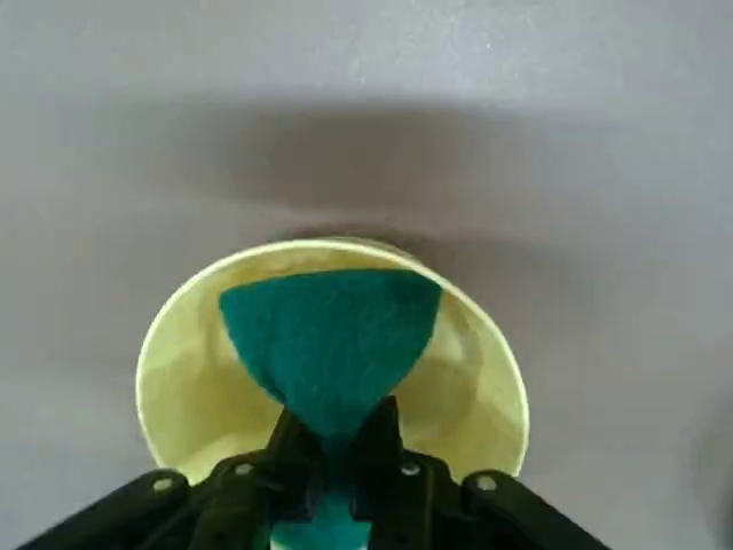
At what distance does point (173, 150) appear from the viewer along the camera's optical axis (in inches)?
5.98

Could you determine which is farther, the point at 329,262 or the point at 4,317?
the point at 4,317

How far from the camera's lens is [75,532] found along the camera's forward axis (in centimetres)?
8.1

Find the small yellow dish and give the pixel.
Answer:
(183, 391)

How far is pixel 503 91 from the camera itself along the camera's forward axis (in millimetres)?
137

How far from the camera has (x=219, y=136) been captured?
14.9 cm

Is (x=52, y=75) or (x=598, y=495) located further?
(x=598, y=495)

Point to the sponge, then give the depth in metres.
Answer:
[329, 344], 0.124 metres

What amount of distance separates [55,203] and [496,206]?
160mm

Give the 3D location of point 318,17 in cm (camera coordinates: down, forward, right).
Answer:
(-8.0, 13.4, -1.6)

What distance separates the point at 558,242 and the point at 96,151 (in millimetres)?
164

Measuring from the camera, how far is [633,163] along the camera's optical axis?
0.142 metres

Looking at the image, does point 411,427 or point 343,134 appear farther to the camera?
point 411,427

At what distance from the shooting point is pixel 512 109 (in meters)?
0.139

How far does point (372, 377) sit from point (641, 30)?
0.127 m

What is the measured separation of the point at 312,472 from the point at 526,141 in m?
0.117

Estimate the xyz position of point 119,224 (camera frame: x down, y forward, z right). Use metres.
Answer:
(-0.021, 0.163, -0.093)

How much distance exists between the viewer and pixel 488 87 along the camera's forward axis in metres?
0.137

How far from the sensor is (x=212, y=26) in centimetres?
13.7
